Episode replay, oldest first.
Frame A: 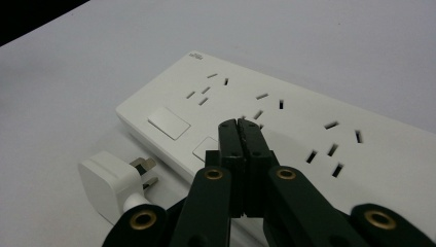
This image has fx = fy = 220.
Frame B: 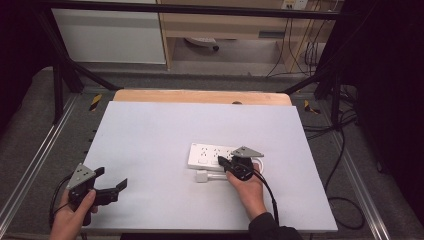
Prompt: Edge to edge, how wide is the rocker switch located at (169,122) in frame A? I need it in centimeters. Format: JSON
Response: {"estimate_cm": 1.3}

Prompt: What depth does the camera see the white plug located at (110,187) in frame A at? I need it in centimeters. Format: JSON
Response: {"estimate_cm": 10.8}

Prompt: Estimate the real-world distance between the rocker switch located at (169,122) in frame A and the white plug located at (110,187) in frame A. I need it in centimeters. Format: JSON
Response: {"estimate_cm": 5.0}

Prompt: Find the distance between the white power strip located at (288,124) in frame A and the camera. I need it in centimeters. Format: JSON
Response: {"estimate_cm": 12.4}

